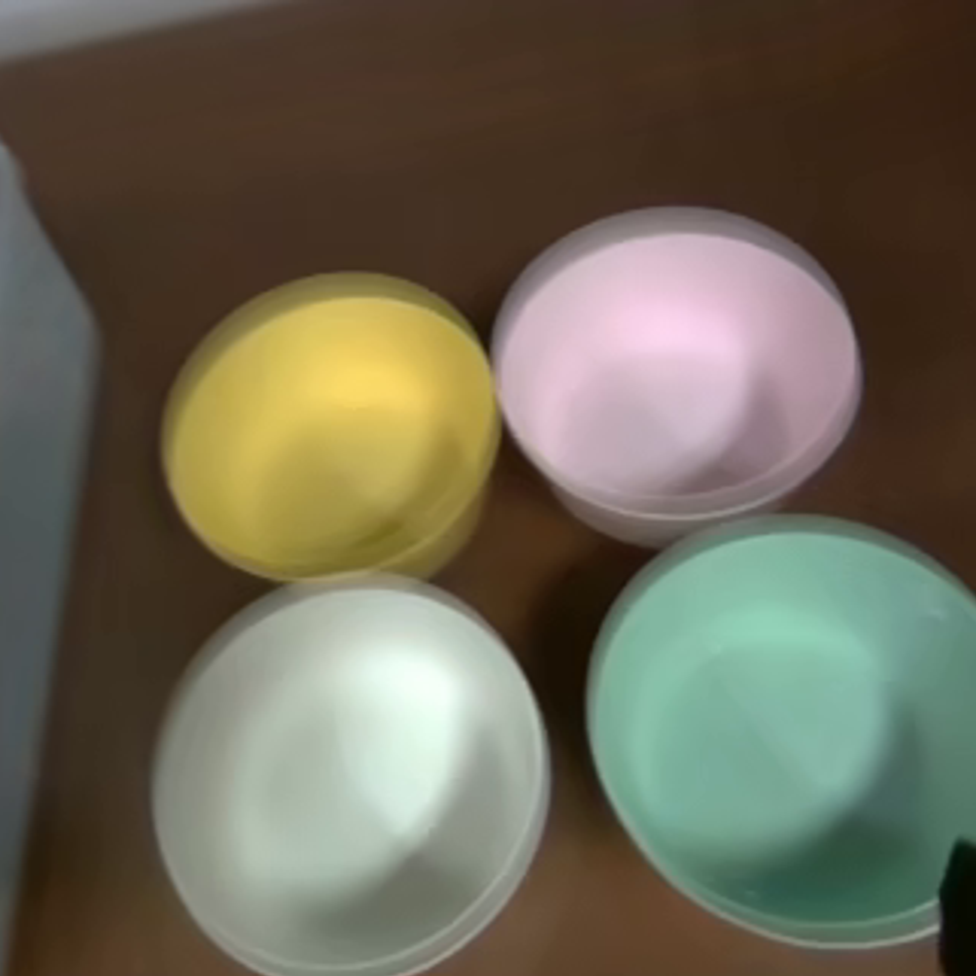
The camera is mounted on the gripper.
Would shoving the pink cup located at [676, 335] leftward bring it closer to the middle of the picture?
Answer:
Yes
Scanning the image from right to left, would you reach the pink cup located at [676, 335] before or after the gripper?
Answer:
Before
Measuring distance in pixels from the image's bottom edge, which of the green cup located at [816, 712] or the pink cup located at [676, 335] is closer?
Answer:
The green cup
Would a person facing the camera need to reach to their right to get the green cup located at [816, 712]?
Answer:
No
